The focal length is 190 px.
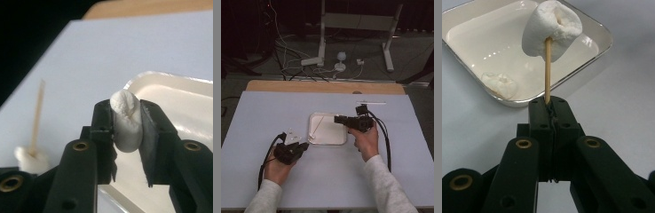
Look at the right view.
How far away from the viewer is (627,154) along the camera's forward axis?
163 mm

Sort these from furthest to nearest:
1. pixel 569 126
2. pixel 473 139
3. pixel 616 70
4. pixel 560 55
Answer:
pixel 616 70, pixel 473 139, pixel 560 55, pixel 569 126

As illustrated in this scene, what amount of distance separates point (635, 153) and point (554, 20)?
125mm

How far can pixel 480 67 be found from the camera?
0.19m

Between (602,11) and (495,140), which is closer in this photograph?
(495,140)

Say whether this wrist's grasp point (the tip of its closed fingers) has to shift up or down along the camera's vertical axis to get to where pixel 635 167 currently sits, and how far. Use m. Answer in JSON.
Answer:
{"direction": "down", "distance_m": 0.040}

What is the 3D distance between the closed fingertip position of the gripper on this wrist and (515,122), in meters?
0.06

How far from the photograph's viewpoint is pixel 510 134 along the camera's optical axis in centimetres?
15.6

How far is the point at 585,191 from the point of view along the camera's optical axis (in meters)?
0.07

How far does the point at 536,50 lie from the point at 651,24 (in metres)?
0.21

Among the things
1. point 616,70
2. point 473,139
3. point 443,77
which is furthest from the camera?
point 616,70

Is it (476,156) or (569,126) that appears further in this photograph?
(476,156)

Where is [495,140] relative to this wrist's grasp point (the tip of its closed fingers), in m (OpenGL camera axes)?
(-0.040, -0.020, -0.037)

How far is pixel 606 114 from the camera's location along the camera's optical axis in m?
0.18

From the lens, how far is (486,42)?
207 millimetres

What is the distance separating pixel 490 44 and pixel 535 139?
16.3 cm

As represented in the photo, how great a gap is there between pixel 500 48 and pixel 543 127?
0.15 m

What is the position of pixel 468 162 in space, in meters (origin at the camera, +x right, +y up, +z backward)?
(-0.060, -0.042, -0.139)

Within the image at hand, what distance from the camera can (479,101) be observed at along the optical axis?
0.17 metres

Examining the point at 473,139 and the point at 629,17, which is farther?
the point at 629,17

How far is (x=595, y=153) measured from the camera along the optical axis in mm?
69

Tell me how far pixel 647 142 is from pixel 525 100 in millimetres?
108

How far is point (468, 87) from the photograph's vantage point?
0.17 meters

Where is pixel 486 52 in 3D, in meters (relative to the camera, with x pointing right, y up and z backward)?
(-0.066, 0.058, -0.200)

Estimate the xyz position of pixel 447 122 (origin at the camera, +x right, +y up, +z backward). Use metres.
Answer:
(-0.084, -0.014, -0.153)

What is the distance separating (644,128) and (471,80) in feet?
0.54

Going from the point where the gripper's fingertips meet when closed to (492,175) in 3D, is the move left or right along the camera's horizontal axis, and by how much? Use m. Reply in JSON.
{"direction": "left", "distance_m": 0.017}
